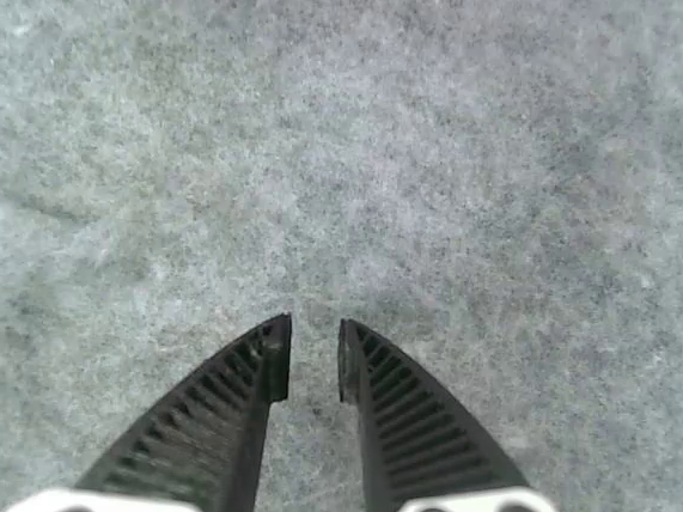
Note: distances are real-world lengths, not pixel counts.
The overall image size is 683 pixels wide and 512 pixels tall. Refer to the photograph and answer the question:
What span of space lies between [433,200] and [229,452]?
0.305 feet

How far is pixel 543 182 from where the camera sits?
155 mm

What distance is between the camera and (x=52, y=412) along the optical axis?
13.6cm

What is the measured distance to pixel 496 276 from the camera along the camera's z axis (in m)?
0.150

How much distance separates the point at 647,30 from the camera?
0.539 ft

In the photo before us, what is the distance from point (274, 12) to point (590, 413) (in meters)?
0.143

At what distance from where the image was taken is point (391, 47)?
0.156 metres

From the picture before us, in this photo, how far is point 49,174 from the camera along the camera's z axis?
0.468 ft

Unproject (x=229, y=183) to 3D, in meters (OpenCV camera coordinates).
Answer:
(-0.030, -0.020, 0.147)

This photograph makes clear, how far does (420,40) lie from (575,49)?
0.157 feet

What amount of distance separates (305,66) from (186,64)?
1.30 inches

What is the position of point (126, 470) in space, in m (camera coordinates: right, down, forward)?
(-0.031, 0.031, 0.079)

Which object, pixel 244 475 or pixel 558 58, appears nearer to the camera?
pixel 244 475

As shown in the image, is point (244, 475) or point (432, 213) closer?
point (244, 475)

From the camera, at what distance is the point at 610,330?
15.1 centimetres

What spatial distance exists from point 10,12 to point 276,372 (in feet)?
0.406

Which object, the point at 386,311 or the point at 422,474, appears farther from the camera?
the point at 386,311

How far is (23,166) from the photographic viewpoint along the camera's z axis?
5.60 inches

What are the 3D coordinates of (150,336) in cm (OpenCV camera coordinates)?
(-4.9, 2.1, 13.9)

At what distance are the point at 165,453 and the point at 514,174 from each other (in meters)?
0.118

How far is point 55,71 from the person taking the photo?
5.76 inches
